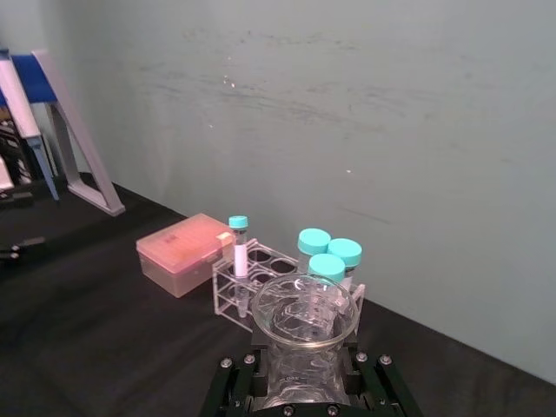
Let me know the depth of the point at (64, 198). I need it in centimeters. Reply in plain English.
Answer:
The distance from the camera to the point at (64, 198) is 68.2 centimeters.
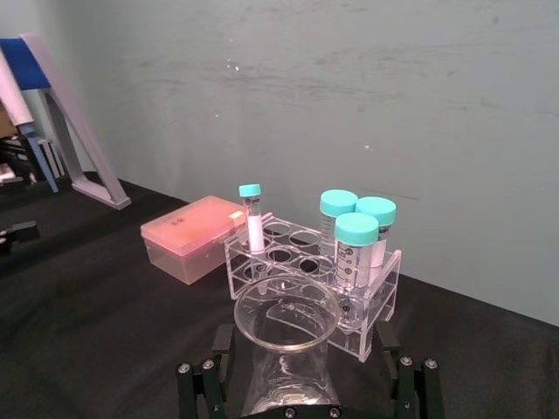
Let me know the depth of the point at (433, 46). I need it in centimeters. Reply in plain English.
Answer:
The distance from the camera to the point at (433, 46) is 53.9 centimeters.
